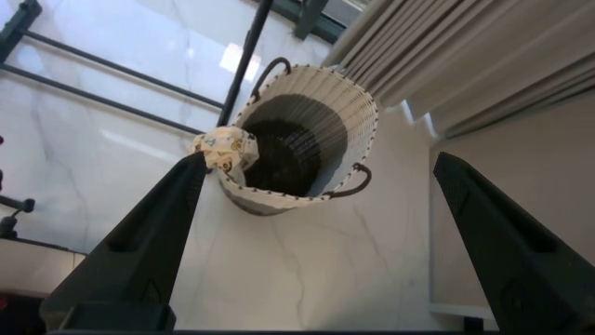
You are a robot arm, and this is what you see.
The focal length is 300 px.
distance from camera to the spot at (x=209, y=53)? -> 1.23 meters
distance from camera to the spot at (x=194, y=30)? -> 1.23 meters
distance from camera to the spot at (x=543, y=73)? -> 1.19 meters
